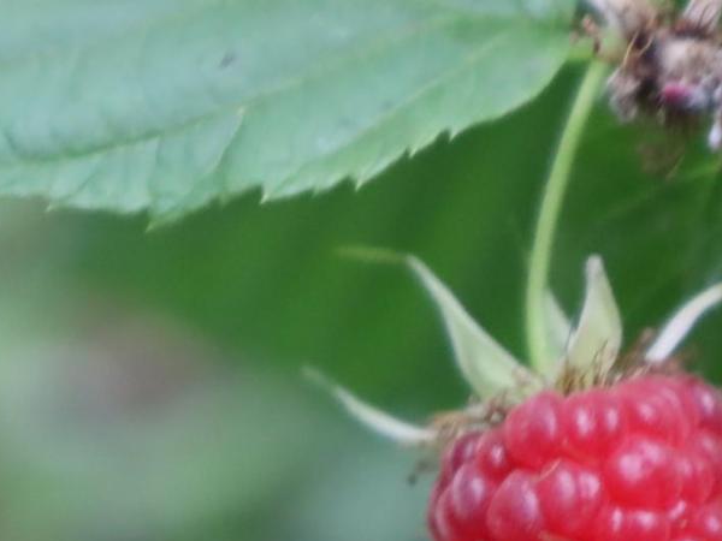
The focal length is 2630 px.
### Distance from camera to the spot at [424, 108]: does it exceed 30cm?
No.

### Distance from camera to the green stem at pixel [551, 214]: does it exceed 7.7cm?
Yes.

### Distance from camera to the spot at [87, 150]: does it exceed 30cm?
No.

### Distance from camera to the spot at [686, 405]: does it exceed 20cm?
No.

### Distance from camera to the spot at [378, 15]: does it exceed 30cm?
No.

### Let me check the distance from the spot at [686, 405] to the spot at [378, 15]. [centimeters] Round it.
Around 3cm, point to point.

